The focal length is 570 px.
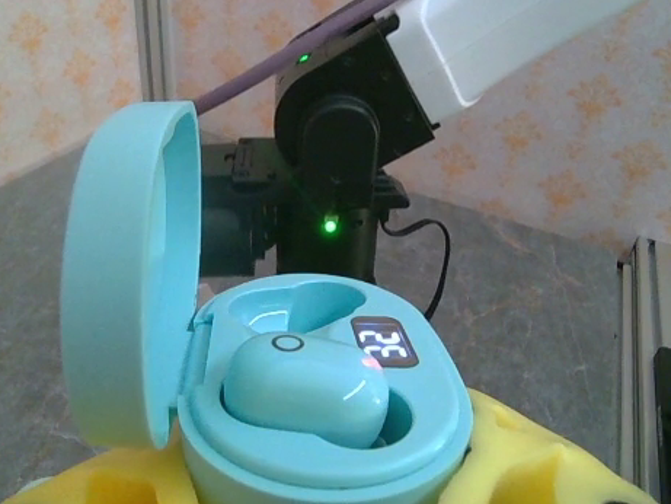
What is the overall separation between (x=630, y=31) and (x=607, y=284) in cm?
27.6

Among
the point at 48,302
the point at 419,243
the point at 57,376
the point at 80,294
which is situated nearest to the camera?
the point at 80,294

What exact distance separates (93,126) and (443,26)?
709mm

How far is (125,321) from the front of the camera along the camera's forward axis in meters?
0.061

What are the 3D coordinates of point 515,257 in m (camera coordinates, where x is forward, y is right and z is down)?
(0.665, 0.206, 0.005)

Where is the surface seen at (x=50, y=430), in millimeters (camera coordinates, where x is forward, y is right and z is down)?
(419, -211, 132)

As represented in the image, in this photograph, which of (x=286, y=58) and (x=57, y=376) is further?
(x=57, y=376)

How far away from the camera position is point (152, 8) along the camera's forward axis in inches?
31.85

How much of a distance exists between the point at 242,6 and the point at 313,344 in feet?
2.620

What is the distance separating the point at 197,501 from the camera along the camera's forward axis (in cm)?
6.8

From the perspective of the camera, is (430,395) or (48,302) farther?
(48,302)

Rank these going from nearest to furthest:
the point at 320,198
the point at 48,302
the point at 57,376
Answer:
1. the point at 320,198
2. the point at 57,376
3. the point at 48,302

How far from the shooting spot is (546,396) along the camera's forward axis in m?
0.500

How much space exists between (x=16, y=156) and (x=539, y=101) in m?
0.655

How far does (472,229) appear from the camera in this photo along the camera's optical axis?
70.3 cm

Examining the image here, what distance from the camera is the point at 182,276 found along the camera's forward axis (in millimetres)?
97

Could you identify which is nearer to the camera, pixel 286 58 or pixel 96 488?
pixel 96 488

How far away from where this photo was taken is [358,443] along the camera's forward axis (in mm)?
73

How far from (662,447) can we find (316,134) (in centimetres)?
40.3

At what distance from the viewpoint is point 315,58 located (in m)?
0.243

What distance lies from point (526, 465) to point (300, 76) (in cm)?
19.6

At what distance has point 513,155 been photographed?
73.9cm

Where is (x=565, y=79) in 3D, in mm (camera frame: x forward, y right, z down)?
(668, 268, -202)
